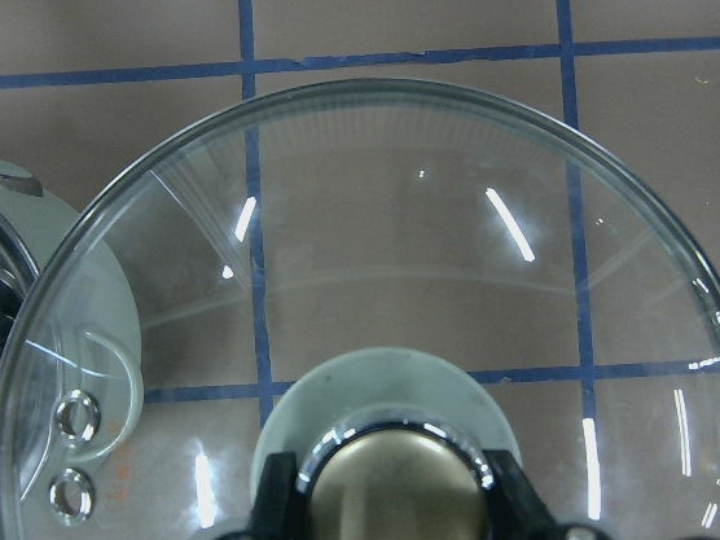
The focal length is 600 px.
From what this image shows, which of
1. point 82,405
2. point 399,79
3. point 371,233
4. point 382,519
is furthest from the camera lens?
point 371,233

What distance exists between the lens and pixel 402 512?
0.435ft

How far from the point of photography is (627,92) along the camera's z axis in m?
0.44

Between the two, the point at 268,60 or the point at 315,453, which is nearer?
the point at 315,453

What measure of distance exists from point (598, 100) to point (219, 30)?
11.18 inches

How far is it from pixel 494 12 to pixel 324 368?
36.9 centimetres

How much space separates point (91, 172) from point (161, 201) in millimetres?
269

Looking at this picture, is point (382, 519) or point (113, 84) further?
point (113, 84)

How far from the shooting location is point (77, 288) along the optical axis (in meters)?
0.20

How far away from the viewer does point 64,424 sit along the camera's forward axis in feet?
0.67

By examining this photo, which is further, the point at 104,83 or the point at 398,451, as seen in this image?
the point at 104,83

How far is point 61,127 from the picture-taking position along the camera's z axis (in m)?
0.44

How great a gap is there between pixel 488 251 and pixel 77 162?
308 millimetres

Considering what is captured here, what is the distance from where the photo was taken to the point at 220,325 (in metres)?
0.43

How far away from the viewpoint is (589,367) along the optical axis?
44.0 cm

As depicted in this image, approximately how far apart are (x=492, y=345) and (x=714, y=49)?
0.894ft

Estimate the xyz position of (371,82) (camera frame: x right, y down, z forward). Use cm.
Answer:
(0.3, -5.9, 18.6)

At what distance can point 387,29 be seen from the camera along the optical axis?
17.30 inches

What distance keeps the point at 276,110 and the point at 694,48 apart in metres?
0.39

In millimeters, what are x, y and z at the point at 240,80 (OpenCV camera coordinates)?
(-88, -139, 438)

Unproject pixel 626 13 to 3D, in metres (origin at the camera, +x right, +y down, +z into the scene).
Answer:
(0.196, -0.189, 0.442)

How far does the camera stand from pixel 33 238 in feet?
1.06

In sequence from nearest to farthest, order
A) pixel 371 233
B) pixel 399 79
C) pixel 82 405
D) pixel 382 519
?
pixel 382 519 < pixel 399 79 < pixel 82 405 < pixel 371 233
